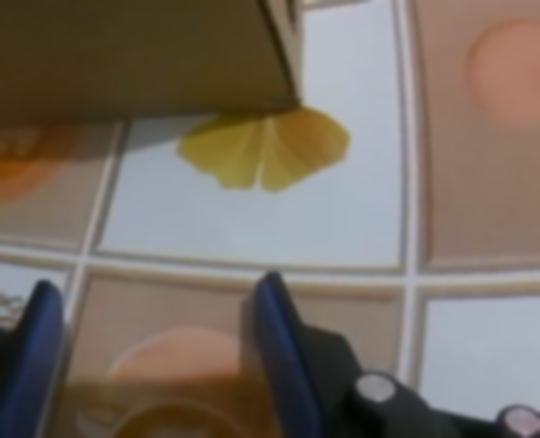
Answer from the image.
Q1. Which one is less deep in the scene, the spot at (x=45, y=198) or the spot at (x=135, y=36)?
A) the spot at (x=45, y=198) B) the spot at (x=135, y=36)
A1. B

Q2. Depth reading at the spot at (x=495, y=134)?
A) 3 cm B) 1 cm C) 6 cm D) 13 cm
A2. D

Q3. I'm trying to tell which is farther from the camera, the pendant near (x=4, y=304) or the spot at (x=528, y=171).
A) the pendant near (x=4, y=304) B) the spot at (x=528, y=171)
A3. A

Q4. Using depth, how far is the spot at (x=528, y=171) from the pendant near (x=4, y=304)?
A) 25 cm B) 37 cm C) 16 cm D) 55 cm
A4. C

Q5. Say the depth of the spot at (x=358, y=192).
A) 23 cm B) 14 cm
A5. B

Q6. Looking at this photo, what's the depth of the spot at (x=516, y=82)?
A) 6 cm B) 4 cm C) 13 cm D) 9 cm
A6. C

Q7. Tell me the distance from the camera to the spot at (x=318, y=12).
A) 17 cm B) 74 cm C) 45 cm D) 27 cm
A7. A

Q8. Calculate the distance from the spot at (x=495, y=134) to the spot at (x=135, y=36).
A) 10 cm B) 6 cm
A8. A

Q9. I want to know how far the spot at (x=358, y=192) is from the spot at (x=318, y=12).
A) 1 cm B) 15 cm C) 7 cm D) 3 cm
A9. C

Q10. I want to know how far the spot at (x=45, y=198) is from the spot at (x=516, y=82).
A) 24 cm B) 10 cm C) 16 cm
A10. C

